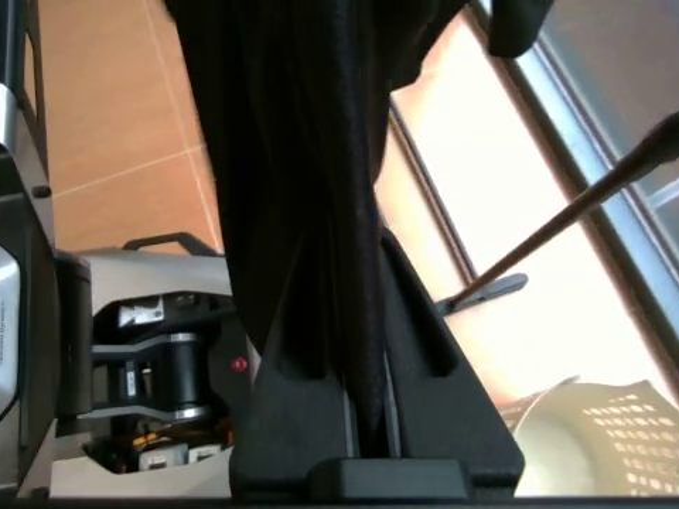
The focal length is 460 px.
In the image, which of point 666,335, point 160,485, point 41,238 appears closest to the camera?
point 41,238

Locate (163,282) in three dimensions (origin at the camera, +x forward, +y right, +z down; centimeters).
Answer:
(93.9, -37.0, 5.8)

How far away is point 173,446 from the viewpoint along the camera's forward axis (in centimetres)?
91.6

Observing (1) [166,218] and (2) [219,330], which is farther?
(1) [166,218]

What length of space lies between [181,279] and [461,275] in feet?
2.283

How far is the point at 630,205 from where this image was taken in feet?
3.924

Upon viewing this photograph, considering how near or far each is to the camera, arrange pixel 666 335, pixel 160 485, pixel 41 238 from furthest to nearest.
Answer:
pixel 666 335 → pixel 160 485 → pixel 41 238

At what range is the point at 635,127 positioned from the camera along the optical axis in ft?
3.850

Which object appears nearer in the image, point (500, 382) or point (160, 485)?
point (160, 485)

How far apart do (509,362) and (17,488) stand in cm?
107.6

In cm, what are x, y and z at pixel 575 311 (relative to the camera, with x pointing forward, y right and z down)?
(117.4, 58.7, 14.4)

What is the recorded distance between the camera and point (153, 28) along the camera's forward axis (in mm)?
1362

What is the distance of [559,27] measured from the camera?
4.304 feet

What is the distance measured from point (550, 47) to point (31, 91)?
1.342 m

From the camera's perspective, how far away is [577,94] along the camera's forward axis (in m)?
1.258

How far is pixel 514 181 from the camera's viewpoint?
1266mm

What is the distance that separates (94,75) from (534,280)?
1.377 m

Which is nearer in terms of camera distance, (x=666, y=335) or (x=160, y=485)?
(x=160, y=485)

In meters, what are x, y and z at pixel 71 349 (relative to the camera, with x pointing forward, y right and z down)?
(0.406, -0.248, 0.089)

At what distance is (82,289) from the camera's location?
43.0 cm

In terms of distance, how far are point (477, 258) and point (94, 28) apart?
133.4cm

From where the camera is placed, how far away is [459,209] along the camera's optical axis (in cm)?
125.0

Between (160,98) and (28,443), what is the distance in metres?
1.205
